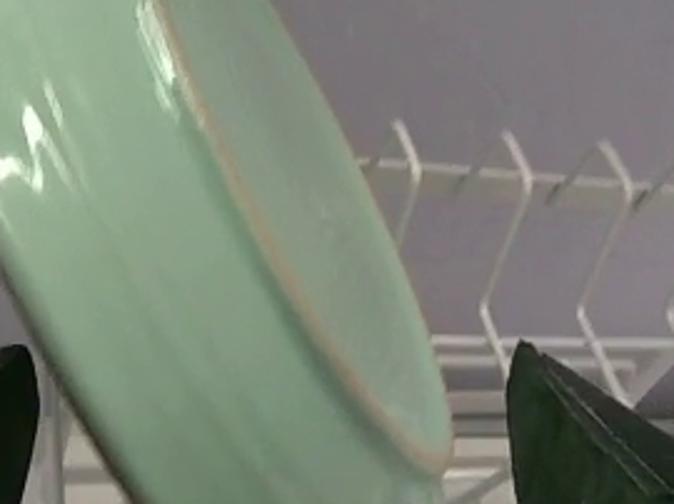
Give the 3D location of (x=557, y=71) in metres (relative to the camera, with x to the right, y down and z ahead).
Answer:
(0.096, -0.079, 0.433)

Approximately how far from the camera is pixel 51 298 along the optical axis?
0.370 feet

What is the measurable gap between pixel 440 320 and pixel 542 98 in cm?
15.3

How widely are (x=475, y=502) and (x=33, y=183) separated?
44.8 centimetres

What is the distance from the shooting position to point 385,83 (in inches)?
16.51

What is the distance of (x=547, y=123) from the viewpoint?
456 mm

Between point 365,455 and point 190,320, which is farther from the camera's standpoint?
point 365,455

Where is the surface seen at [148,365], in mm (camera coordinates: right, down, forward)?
(-23, 14, 120)

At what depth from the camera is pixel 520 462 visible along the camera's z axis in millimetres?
141

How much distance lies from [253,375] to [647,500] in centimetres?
5.9

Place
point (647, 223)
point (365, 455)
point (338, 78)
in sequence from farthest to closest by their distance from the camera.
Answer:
point (647, 223)
point (338, 78)
point (365, 455)

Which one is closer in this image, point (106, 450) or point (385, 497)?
point (106, 450)

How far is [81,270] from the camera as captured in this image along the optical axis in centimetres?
11.6

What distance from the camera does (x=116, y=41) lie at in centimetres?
13.2

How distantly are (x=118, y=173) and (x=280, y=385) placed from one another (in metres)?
0.037

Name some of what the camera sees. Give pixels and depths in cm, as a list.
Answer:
- plate [158,233]: 12.6 cm

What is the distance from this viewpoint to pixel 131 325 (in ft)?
0.391

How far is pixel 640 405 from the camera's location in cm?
63.7
